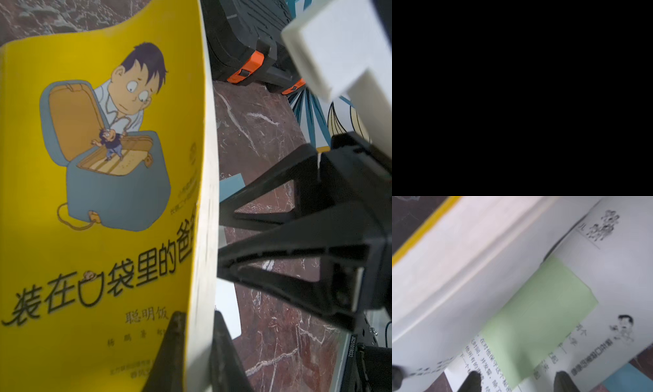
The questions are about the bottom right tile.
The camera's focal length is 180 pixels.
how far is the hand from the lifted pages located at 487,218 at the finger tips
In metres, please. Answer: 0.082 metres
